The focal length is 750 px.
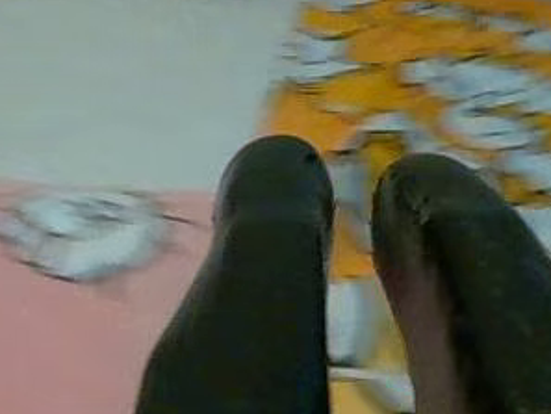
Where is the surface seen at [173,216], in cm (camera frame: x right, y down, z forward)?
(-4.3, 0.3, 32.6)

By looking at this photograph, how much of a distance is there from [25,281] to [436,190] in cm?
21.6

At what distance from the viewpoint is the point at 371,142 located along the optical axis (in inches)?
26.17

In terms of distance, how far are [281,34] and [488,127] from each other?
32.2cm

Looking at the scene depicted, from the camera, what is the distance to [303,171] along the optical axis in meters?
0.098

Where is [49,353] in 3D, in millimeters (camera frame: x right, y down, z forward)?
(-72, 46, 249)

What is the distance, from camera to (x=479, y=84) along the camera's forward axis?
0.865 m

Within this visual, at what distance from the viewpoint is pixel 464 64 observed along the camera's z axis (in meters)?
0.914

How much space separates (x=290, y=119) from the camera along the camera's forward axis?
2.379 feet

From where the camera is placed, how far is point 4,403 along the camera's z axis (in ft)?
0.770

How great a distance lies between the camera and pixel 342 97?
78.7 centimetres

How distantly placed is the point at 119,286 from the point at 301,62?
63.2 centimetres

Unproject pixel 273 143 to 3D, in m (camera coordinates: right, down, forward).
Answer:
(0.000, -0.009, 0.107)

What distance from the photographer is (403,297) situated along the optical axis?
8.7 centimetres

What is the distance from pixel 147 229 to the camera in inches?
12.28
